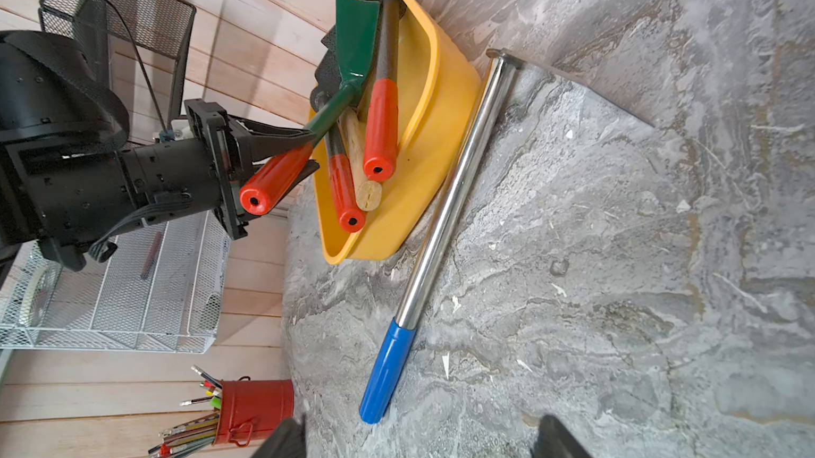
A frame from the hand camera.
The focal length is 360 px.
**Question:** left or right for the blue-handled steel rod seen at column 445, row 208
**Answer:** Right.

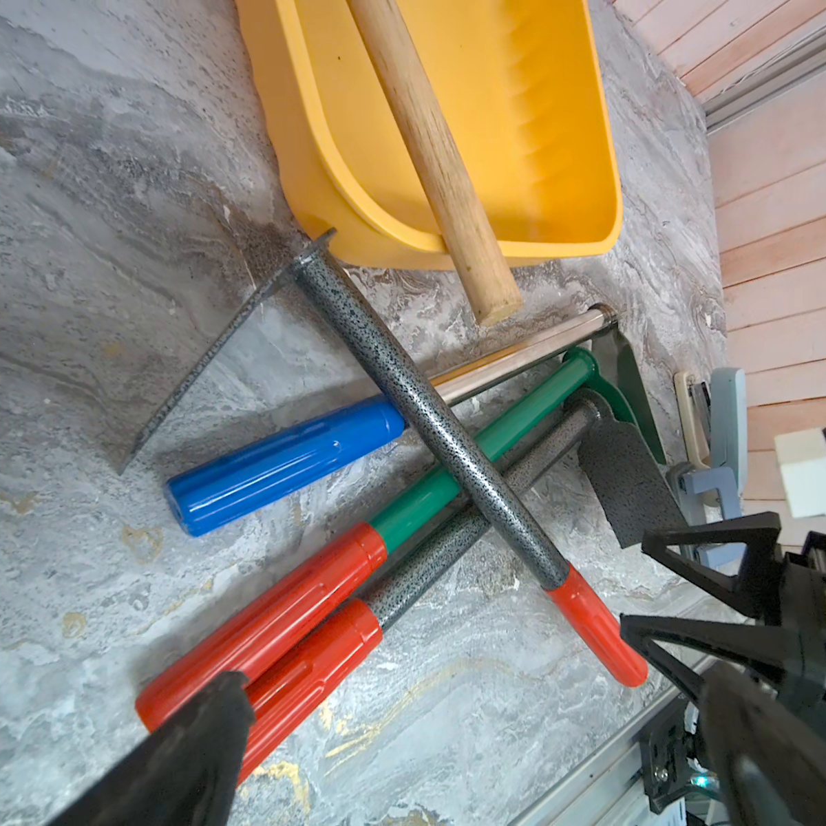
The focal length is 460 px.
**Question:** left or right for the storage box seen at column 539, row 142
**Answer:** Right.

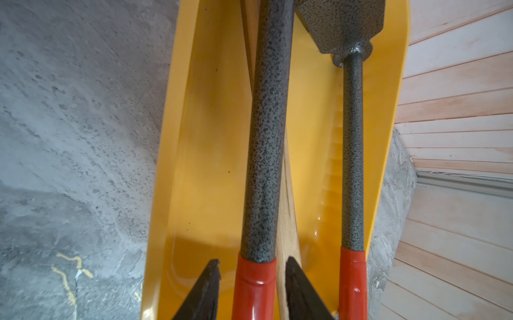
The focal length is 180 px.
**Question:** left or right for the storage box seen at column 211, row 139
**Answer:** Left.

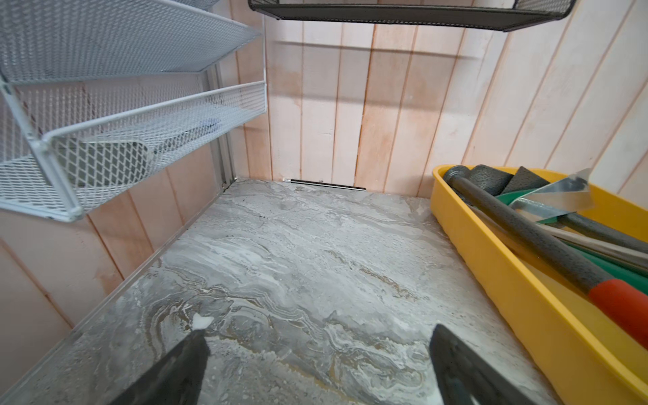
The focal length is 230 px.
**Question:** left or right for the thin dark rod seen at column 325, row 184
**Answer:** Right.

